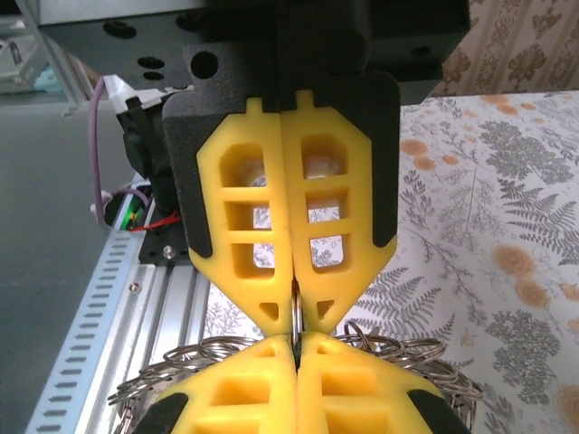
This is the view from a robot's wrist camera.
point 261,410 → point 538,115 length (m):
0.680
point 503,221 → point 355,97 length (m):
0.410
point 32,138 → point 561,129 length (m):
0.842
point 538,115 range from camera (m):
0.567
